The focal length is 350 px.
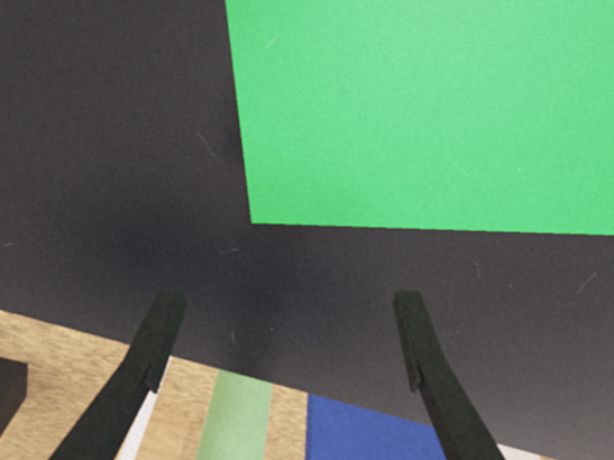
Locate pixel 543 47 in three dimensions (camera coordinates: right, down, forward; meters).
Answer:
(0.092, -0.071, 0.129)

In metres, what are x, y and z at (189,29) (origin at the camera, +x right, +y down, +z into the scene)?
(-0.045, -0.077, 0.133)

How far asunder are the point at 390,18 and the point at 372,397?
314 mm

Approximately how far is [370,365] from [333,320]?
7.0 cm

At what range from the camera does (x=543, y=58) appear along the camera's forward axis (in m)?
0.132

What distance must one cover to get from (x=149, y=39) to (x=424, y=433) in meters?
1.379

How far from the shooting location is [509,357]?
277mm

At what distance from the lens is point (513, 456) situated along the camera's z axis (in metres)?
1.928

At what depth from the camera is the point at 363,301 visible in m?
0.238

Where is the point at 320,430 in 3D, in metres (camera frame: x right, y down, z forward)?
(0.041, 0.578, 1.031)

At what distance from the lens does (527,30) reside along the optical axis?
12.6 centimetres

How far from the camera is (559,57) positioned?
13.1 cm

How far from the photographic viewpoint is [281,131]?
0.158 meters

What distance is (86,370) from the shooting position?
175.7cm

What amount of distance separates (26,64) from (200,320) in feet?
0.592

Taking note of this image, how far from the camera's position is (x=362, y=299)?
236 millimetres
